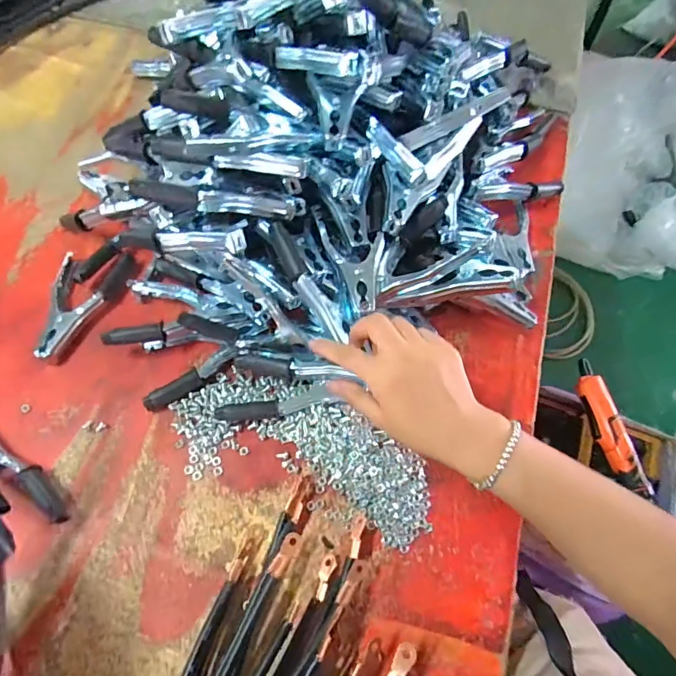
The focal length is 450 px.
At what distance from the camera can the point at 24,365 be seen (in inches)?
19.39

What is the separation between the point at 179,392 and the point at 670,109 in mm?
1589

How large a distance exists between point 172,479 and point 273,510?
10.2 centimetres

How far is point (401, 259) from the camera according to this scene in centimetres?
47.9

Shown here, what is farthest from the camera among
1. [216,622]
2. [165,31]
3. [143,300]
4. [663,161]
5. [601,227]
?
[663,161]

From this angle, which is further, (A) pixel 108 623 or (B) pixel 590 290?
(B) pixel 590 290

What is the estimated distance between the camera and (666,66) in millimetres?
1251

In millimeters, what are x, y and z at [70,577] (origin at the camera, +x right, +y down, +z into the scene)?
(-236, 211, 399)

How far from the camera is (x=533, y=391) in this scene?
18.58 inches

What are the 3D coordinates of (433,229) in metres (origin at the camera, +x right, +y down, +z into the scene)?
(0.100, -0.113, 0.471)

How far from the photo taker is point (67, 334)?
0.491 metres

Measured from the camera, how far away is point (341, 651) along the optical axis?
369 millimetres

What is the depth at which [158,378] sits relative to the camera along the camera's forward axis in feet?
1.580

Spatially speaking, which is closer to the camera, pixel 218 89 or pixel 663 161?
pixel 218 89

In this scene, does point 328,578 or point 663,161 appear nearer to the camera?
point 328,578

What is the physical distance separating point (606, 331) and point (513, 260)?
3.869 ft

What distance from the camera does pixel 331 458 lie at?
0.434 m

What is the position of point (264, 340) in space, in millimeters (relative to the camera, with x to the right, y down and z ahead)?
(-76, 2, 472)

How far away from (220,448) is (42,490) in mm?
159

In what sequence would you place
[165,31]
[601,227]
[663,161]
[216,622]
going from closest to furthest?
[216,622] < [165,31] < [601,227] < [663,161]

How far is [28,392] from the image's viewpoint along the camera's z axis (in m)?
0.479

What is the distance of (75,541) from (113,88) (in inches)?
26.55

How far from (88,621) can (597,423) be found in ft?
2.312
